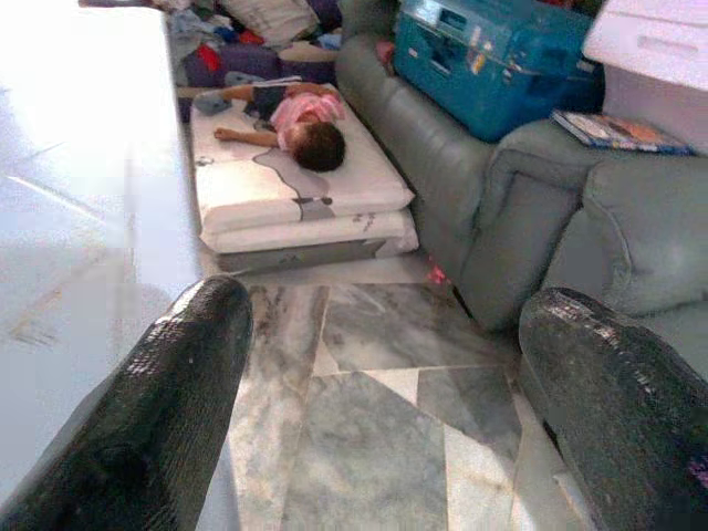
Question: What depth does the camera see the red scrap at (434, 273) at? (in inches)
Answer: It's 47.3 in away.

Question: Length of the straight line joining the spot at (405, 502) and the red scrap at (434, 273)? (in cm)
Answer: Approximately 58.4 cm.

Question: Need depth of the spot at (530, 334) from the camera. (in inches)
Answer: Around 3.7 in.

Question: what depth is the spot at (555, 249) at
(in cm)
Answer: It's 78.5 cm away.

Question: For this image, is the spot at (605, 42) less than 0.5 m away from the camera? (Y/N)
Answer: N.

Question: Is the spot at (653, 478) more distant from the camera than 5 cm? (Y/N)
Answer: Y.

